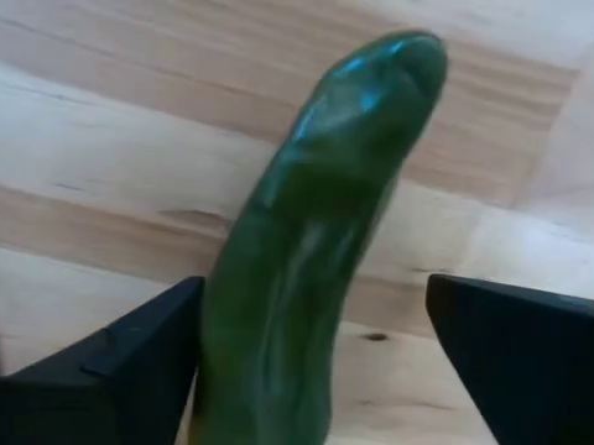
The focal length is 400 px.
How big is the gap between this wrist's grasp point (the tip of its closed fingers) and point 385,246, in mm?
22

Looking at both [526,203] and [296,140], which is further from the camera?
[526,203]

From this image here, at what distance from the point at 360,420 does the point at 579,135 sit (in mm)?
109

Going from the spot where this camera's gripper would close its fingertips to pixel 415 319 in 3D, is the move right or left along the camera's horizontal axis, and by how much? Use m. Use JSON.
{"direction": "right", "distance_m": 0.029}

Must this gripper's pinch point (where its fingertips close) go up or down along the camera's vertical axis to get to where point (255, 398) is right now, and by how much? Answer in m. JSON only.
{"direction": "down", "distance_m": 0.018}

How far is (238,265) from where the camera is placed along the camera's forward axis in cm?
7.8

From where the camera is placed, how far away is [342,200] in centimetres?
7.6

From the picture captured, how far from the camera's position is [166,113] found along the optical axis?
90mm

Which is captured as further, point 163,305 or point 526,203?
point 526,203

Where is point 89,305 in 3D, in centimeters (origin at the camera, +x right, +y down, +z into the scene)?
(-5.6, 2.2, 10.5)

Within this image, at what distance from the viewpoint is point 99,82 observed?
8.6 centimetres

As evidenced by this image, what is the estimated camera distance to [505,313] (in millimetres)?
80

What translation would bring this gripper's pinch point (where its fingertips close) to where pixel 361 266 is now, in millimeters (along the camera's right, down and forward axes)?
(12, -7, 2)

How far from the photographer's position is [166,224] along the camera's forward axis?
3.91 inches

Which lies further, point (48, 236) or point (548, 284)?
point (548, 284)

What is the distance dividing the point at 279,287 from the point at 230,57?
5.1cm

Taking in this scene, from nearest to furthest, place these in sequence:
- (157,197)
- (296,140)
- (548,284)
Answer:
1. (296,140)
2. (157,197)
3. (548,284)

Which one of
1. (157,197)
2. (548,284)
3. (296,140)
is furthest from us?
(548,284)

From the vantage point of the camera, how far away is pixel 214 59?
0.087 meters

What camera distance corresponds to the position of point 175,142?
92mm

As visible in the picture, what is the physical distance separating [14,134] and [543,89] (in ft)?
0.417

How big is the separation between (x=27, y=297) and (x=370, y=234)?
0.294 ft

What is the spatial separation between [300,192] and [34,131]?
0.207 ft

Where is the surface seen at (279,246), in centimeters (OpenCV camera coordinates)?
(-0.3, 0.5, 7.6)

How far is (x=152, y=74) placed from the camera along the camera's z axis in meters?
0.087

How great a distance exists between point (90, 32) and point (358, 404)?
13.0cm

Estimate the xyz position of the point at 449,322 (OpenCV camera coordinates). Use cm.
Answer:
(3.7, 2.4, 9.8)
